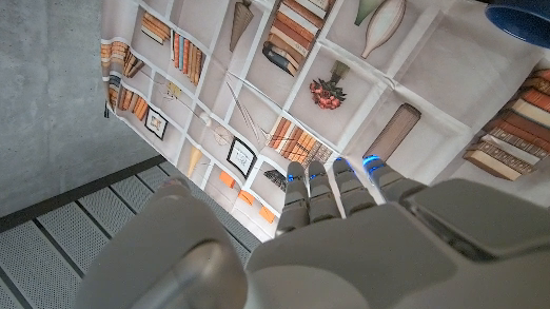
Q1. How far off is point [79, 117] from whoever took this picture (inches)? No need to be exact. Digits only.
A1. 46

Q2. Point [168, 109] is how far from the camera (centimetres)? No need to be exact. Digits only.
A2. 90

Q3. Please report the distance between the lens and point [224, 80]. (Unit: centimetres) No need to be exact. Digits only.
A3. 76

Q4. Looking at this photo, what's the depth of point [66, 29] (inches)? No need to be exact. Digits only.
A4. 36

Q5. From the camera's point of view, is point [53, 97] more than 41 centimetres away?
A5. yes

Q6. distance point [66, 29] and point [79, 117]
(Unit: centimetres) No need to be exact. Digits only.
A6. 41

